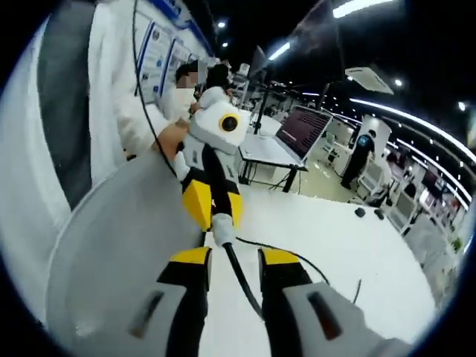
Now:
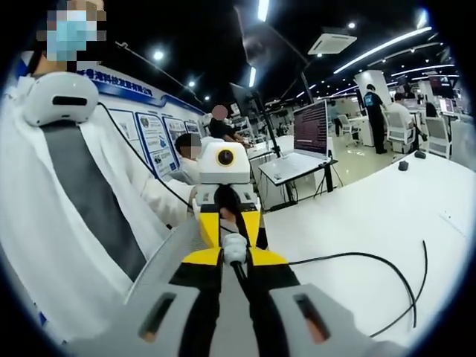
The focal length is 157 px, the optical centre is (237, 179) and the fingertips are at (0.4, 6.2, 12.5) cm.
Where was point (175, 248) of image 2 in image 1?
[126, 182]
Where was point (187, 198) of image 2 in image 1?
[159, 133]
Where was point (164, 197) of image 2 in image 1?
[136, 121]
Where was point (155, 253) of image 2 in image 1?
[103, 180]
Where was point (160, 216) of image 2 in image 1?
[122, 138]
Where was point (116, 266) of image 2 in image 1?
[58, 188]
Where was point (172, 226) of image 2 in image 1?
[130, 154]
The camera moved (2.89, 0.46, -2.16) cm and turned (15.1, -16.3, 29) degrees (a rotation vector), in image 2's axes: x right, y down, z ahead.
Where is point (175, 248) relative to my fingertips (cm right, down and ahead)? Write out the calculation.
Match in image 1: (126, 182)
Lens distortion: too large to triangulate
Estimated depth ≈ 23.4 cm
Right of the camera ≈ -10.5 cm
Down from the camera ≈ 11.7 cm
Offset = (right, down, depth) - fingertips = (-10.5, 11.7, 23.4) - (0.4, 6.2, 12.5) = (-10.9, 5.5, 10.9) cm
If I closed now, would that point be between the fingertips? no
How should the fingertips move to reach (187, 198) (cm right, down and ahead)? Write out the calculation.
Match in image 1: (159, 133)
Lens distortion: too large to triangulate
Estimated depth ≈ 31.0 cm
Right of the camera ≈ -10.3 cm
Down from the camera ≈ 3.9 cm
Offset = (right, down, depth) - fingertips = (-10.3, 3.9, 31.0) - (0.4, 6.2, 12.5) = (-10.7, -2.3, 18.5) cm
If I closed now, would that point be between the fingertips? no
